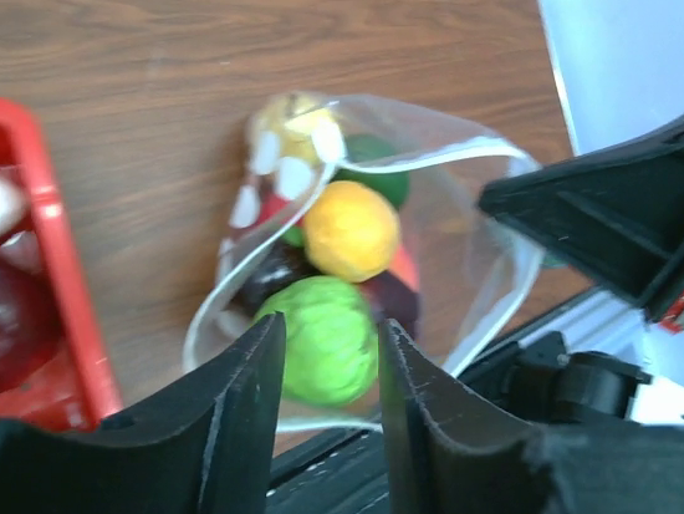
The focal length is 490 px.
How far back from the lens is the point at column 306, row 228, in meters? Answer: 0.296 meters
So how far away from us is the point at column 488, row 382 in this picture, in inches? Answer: 21.0 inches
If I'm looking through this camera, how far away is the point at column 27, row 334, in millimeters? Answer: 273 millimeters
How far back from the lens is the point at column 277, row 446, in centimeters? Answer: 41.6 centimeters
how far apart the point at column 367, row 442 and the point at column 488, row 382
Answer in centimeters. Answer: 16.2 centimeters
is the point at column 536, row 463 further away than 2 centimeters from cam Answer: yes
